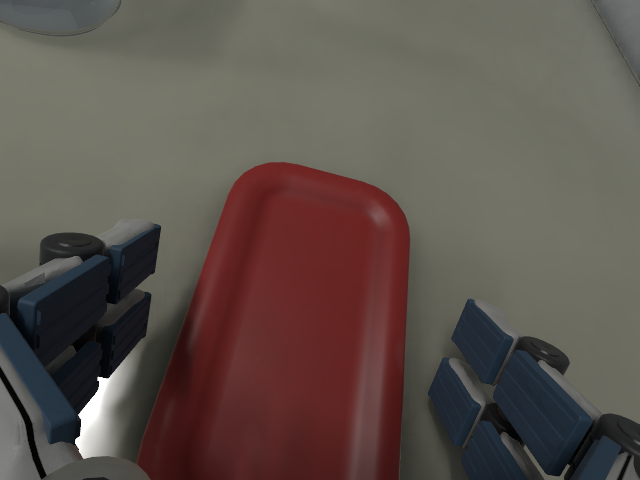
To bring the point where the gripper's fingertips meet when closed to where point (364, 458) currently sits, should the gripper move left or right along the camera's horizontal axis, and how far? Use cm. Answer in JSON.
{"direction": "right", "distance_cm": 2.3}

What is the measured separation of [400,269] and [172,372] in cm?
11.1

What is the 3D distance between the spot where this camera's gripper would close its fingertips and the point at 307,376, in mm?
28

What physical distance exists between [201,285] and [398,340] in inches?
3.57

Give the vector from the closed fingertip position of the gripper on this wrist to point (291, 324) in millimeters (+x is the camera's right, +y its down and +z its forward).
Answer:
(-7, 7, 16)

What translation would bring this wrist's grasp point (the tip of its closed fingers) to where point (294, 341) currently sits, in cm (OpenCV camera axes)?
(-0.6, 1.4, 1.3)

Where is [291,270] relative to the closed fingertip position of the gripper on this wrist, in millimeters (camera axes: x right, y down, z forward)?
(-8, -16, 28)

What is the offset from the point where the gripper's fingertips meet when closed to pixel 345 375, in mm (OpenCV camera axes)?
(16, 28, 11)

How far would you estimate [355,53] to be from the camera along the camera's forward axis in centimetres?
31.1

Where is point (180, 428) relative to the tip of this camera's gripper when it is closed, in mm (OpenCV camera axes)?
(-45, 38, -13)

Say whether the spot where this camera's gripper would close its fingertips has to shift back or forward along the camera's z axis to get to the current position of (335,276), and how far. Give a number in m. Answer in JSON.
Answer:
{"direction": "forward", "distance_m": 0.031}

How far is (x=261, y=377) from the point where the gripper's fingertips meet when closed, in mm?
32

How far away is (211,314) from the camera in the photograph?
6.03 inches

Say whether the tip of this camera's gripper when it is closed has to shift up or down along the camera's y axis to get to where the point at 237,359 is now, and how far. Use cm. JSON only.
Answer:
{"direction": "down", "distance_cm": 1.9}

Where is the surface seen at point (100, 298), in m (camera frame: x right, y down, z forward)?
(-0.060, 0.016, 0.099)

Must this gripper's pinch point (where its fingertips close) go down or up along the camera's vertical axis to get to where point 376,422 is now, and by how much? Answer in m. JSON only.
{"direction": "down", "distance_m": 0.043}

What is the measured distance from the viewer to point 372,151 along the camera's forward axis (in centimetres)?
25.5

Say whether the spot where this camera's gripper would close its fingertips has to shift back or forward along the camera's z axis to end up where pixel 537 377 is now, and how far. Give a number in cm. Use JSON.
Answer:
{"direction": "back", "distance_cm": 4.4}

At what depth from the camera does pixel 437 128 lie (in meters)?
0.283

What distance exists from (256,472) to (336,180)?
138 mm
